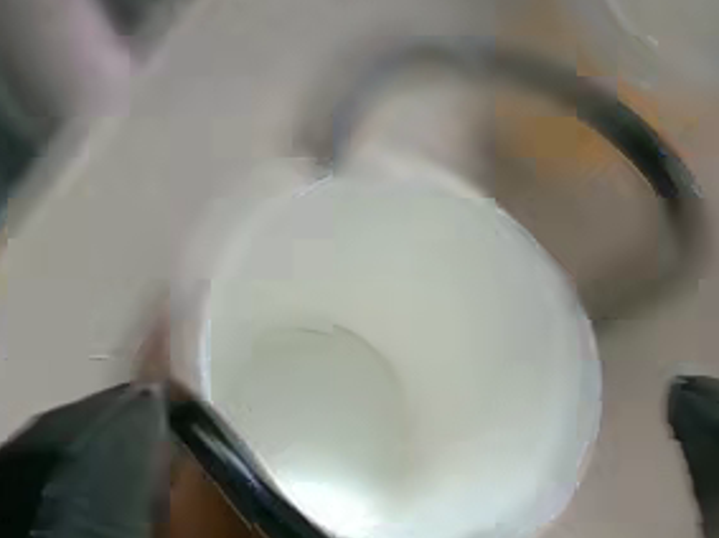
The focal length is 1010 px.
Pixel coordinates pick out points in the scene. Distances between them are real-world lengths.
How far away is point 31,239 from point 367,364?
0.092 m

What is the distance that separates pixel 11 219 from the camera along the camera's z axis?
0.257m

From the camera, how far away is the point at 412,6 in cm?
30.4

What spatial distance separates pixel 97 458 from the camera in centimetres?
8.0

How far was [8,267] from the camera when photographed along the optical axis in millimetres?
253

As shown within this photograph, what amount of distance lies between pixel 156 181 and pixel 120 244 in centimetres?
2.0

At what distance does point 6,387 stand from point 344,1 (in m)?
0.146

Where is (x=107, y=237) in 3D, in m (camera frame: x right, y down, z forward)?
(-0.066, -0.008, 0.261)

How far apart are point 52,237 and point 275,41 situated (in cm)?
8.6

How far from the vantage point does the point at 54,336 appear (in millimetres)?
250

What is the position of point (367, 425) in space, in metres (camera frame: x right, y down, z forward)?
(0.002, 0.037, 0.238)

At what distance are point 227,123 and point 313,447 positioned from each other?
96 mm

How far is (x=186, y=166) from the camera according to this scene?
0.272 meters

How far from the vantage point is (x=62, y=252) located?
0.844 feet

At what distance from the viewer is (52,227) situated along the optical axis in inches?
10.18

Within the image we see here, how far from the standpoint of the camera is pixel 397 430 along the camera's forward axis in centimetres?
23.7

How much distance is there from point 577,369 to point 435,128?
0.438ft

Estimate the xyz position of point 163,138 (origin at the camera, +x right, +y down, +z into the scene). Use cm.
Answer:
(-5.3, -3.5, 27.3)
